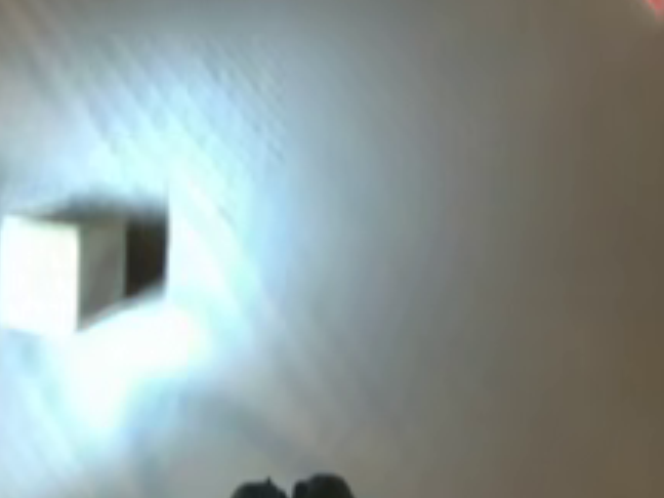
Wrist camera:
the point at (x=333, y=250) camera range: 30.7cm.
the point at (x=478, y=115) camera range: 28.6cm.
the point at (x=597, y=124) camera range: 27.6cm.
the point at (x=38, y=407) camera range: 35.3cm.
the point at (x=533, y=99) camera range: 28.0cm.
